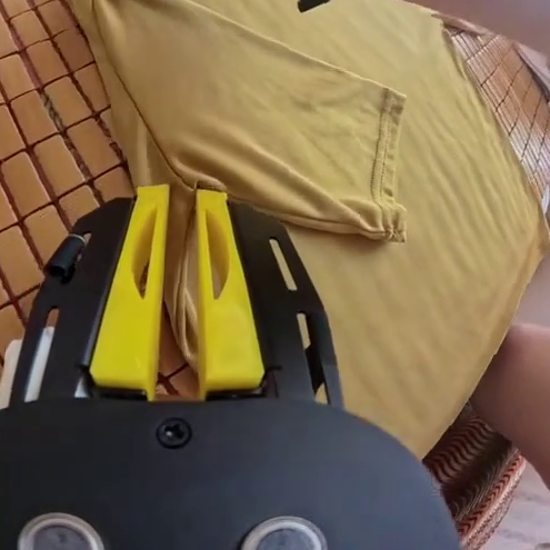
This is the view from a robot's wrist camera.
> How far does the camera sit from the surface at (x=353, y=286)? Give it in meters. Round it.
0.30
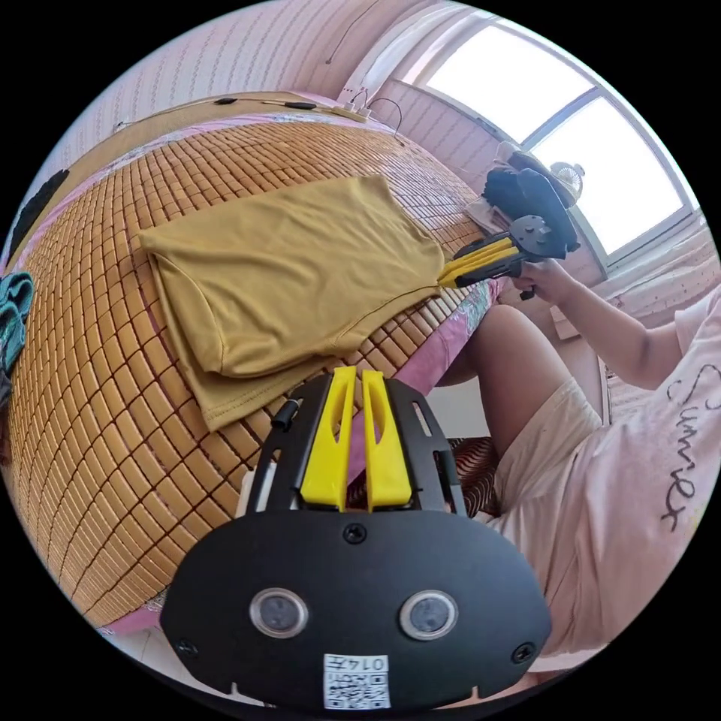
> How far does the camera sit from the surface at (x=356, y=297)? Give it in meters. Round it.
0.37
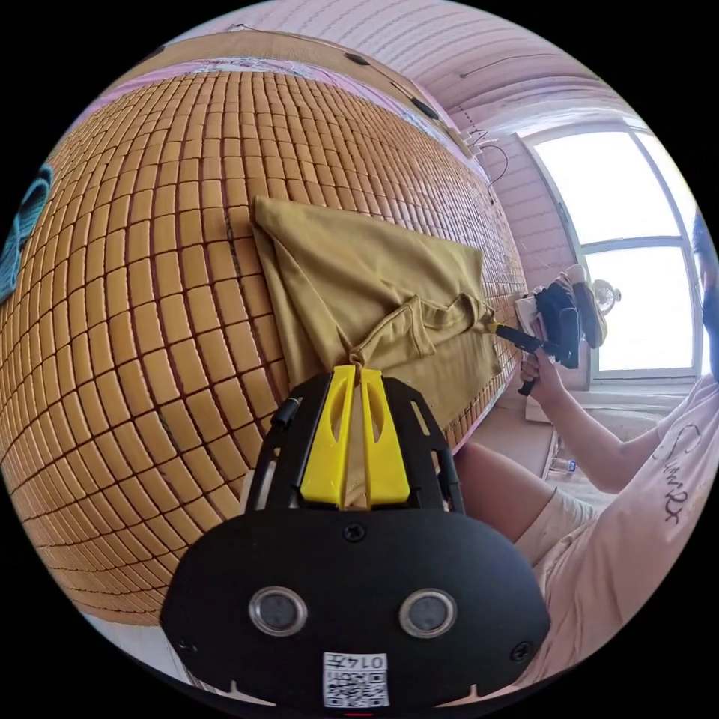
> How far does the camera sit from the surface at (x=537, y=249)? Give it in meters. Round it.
1.45
